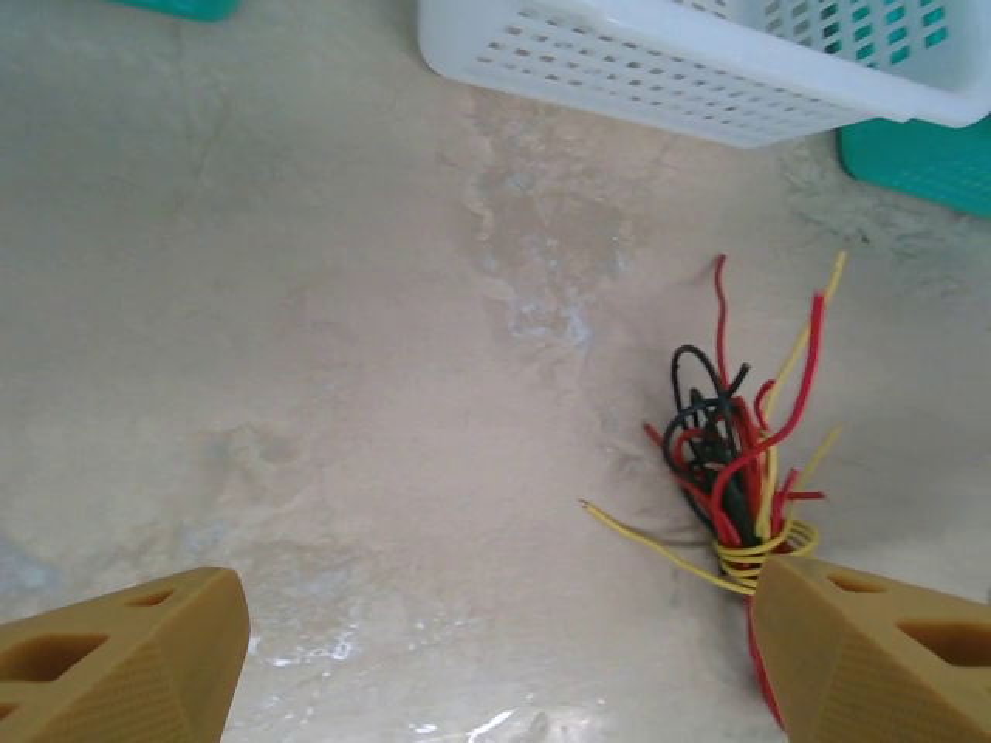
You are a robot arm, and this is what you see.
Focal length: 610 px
1. To get my fingers lined up with the teal basket located at (926,161), which way and how far do I move sideways? [metres]
Right: 0.233 m
2. Measure the gap from the fingertips to the white basket located at (745,73). [metres]
0.193 m
3. Using the camera on the wrist, should the hand be nudged up or down to point right at the teal basket located at (926,161)?
Up
4. How much more forward travel do the fingers need to be level with the teal basket located at (926,161)? [metres]
0.271 m
